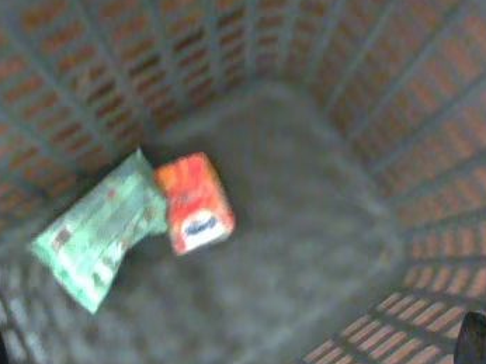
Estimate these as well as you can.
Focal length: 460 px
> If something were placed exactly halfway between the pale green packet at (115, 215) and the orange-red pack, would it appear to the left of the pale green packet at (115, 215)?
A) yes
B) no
B
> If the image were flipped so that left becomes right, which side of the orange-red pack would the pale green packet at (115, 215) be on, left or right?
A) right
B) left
A
